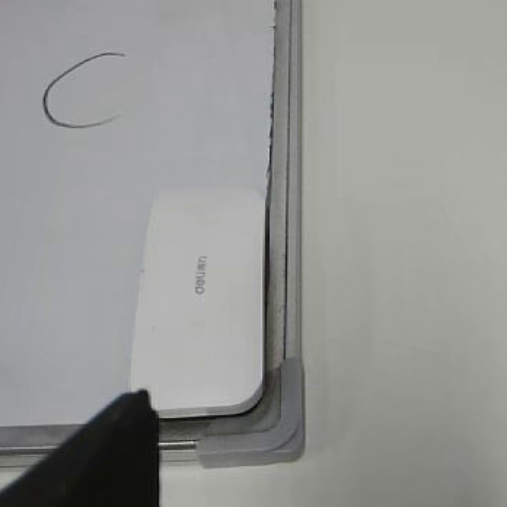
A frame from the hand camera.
What side-to-side motion aligns the claw with the board located at column 54, row 257, in centimeters? Format: JSON Use signs: + is right.
=> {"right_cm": -15.4}
How much farther forward along the approach axis is the board located at column 54, row 257 than the fingertips, in centimeters? Format: JSON
=> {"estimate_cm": 27.3}
